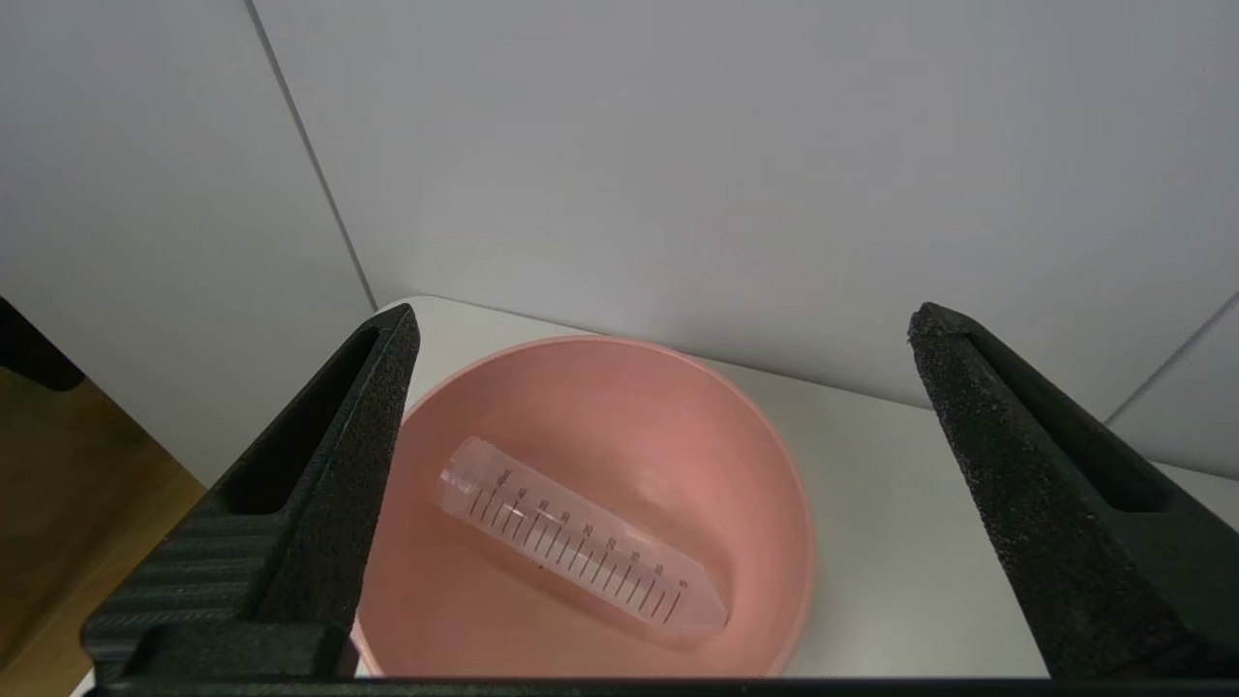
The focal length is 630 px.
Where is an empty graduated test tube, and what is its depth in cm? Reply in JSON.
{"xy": [581, 543], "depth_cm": 23.3}
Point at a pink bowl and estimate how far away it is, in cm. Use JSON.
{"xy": [774, 465], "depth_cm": 22.7}
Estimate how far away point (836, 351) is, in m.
0.317
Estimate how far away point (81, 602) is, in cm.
110.6
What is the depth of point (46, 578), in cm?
113.6
